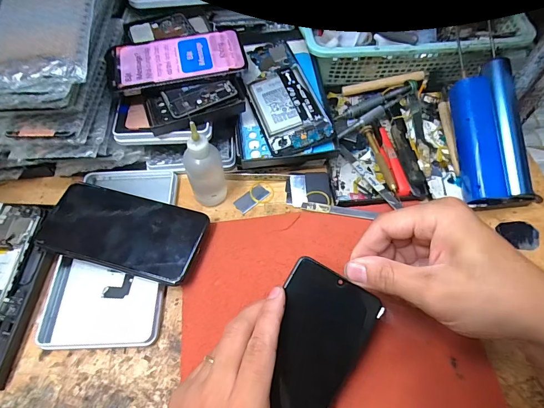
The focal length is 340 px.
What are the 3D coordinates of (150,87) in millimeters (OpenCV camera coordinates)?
(-124, -119, 347)

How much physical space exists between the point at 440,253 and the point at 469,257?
0.060 feet

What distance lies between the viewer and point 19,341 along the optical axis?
296mm

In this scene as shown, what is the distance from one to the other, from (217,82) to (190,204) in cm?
13.3

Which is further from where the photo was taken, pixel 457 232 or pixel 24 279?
pixel 24 279

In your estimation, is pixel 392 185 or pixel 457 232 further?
pixel 392 185

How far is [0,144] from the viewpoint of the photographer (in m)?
0.33

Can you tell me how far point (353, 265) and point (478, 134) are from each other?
21.0 centimetres

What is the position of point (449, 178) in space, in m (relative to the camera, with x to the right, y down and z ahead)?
(0.196, -0.029, 0.376)

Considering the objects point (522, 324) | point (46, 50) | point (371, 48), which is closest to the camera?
point (522, 324)

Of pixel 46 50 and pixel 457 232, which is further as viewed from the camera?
pixel 46 50

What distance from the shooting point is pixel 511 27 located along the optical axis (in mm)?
411

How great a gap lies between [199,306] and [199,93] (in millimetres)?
209

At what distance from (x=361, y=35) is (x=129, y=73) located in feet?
0.92

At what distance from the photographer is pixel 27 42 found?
27.5 centimetres

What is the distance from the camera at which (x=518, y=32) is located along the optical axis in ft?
1.31

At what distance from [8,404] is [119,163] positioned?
0.23 metres

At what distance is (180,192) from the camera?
377 millimetres

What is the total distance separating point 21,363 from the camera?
29.0 centimetres

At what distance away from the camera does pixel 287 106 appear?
0.37 meters

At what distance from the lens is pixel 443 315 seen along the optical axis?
204 mm

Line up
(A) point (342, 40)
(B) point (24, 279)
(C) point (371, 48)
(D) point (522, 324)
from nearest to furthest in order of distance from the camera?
(D) point (522, 324), (B) point (24, 279), (C) point (371, 48), (A) point (342, 40)

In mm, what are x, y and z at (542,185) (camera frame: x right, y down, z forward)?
(295, -20, 370)
